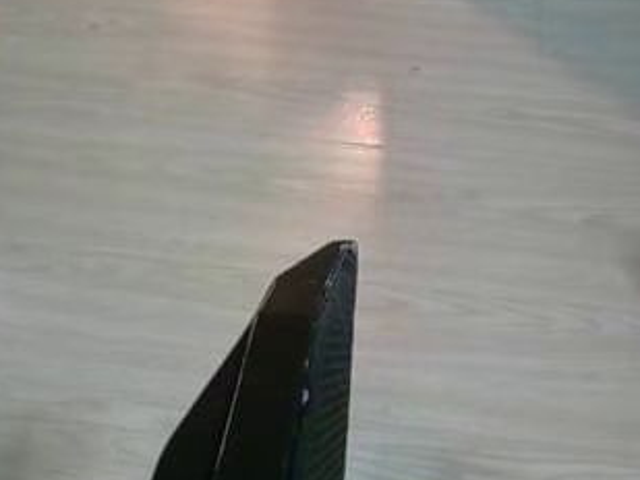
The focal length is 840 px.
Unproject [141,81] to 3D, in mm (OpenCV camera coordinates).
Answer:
(-217, -196, 1077)

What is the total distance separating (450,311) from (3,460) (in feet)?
1.455

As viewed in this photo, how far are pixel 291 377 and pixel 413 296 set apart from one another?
817 mm

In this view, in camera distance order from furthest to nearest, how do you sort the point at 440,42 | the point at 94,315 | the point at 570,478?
the point at 440,42, the point at 94,315, the point at 570,478

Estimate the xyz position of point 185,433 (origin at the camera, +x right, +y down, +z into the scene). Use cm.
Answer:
(-1.2, 1.7, 8.2)

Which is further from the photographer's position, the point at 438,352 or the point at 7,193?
the point at 7,193

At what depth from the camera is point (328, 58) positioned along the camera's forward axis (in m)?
1.074

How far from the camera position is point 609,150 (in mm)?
961

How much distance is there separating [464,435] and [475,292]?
148mm

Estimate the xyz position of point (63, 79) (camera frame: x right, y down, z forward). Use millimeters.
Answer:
(-312, -199, 1090)

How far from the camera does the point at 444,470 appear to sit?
806mm

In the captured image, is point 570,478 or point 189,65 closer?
point 570,478

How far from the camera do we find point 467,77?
1041 mm

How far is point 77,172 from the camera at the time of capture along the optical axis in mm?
1011

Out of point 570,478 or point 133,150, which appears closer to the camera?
point 570,478

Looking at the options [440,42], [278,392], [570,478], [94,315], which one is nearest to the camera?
[278,392]

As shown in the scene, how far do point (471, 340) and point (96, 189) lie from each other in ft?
1.482

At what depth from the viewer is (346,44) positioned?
108.6cm

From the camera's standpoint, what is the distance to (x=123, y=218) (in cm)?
97.3

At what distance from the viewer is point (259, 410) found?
79 millimetres

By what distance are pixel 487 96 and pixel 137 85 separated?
16.91 inches

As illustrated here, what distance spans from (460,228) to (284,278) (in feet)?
2.749

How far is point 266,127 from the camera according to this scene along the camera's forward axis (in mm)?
1022
